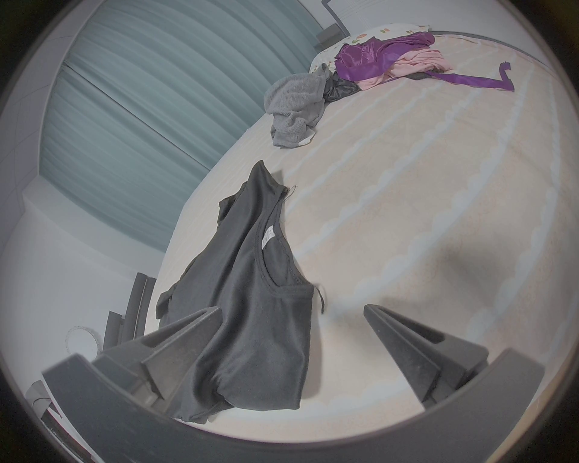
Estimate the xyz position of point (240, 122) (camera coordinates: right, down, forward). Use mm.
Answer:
(-433, -974, 1180)

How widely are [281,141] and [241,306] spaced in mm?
325

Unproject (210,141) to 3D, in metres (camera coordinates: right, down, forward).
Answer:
(-0.729, -0.837, 1.226)

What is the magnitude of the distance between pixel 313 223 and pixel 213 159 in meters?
1.565

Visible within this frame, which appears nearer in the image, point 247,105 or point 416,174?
point 416,174

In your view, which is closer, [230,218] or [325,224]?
[325,224]

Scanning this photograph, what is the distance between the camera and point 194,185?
4.868ft

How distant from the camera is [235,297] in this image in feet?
0.654

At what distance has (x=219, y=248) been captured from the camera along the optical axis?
1.011ft

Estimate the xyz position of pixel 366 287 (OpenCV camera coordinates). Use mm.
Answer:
(63, 45, 116)

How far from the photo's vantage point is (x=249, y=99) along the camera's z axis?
105.6 centimetres

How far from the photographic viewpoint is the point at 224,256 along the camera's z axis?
0.280 metres

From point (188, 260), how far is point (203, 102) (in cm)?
135.7

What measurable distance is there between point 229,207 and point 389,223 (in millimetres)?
334

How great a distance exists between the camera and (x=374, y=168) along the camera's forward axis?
0.531 feet

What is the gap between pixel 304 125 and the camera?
10.68 inches

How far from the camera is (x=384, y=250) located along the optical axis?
11.9cm

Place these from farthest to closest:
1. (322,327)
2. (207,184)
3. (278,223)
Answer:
1. (207,184)
2. (278,223)
3. (322,327)

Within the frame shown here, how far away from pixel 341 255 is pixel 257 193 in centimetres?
18.7

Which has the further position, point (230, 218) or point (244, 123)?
point (244, 123)

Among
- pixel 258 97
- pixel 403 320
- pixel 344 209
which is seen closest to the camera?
pixel 403 320

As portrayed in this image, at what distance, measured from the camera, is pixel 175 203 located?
156.4cm

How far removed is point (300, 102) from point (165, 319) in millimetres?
684
